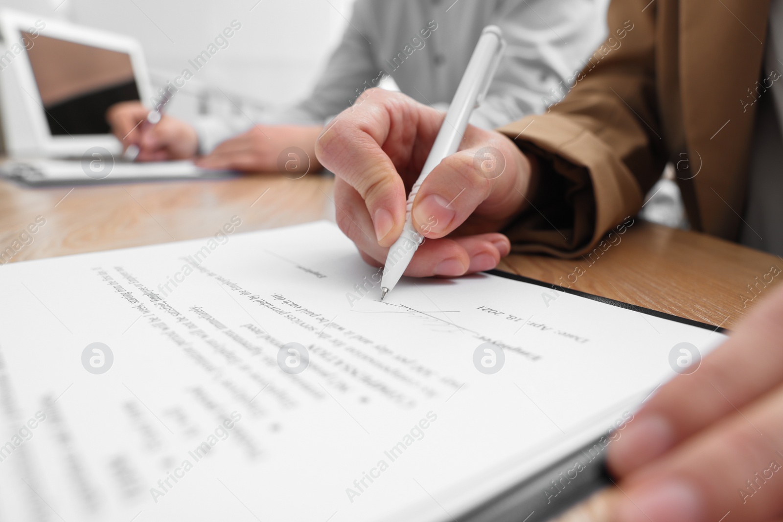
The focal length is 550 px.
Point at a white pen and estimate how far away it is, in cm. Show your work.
Pixel: (446, 142)
Edge pixels: (380, 297), (498, 27)
Span in pixels = √((498 − 380)² + (297 − 27)²) = 295 px
Real span ≈ 13.7 cm
Depth = focal length × real span / span in pixels = 550 × 13.7 / 295 = 25.5 cm
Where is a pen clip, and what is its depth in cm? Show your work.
Pixel: (493, 63)
Edge pixels: (477, 107), (499, 28)
Span in pixels = √((499 − 477)² + (107 − 28)²) = 82 px
Real span ≈ 4.2 cm
Depth = focal length × real span / span in pixels = 550 × 4.2 / 82 = 28.2 cm
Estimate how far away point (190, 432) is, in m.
0.129
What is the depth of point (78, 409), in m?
0.135
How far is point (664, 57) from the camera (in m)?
0.345
